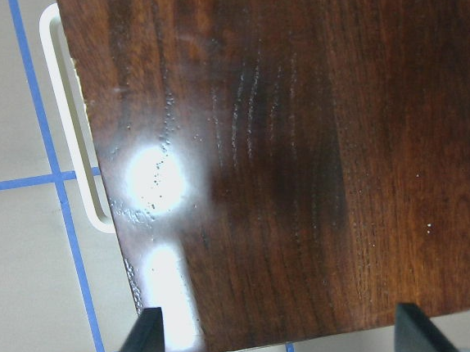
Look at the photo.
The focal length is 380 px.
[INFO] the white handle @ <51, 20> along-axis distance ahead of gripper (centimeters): 11.8
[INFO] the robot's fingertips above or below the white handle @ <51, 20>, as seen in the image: below
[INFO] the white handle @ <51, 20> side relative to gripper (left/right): left
